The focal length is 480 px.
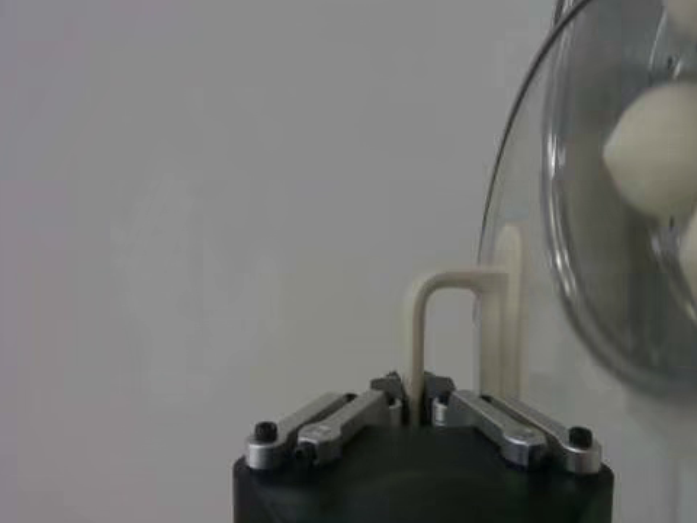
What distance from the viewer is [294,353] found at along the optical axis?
20.48 inches

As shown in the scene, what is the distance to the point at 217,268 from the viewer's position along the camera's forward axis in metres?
0.529

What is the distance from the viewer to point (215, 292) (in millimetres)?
529

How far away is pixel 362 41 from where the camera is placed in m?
0.510

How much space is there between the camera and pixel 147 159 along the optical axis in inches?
21.13

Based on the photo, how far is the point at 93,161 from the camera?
1.783 feet

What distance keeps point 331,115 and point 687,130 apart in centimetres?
34.8

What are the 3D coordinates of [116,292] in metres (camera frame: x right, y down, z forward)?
(-0.250, 0.034, 0.541)

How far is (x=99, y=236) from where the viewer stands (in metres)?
0.543

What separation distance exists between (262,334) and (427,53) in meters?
0.349

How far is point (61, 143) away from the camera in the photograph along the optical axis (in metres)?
0.547

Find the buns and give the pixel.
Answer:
(668, 147)

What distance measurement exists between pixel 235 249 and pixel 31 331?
0.803ft

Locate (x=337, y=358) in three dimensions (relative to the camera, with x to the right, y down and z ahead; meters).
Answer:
(-0.011, 0.103, 0.515)

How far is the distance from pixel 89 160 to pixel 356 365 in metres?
0.366
